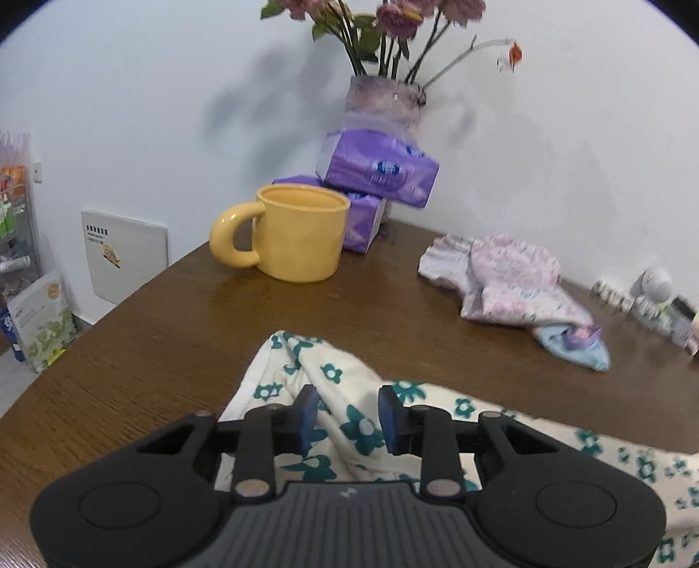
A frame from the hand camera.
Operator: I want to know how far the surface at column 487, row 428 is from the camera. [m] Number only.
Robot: 0.086
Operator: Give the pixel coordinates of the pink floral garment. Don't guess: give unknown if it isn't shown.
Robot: column 512, row 280
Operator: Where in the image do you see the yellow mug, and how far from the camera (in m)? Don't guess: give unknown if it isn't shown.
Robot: column 302, row 232, 0.290m
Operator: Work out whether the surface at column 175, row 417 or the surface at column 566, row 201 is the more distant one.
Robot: surface at column 566, row 201
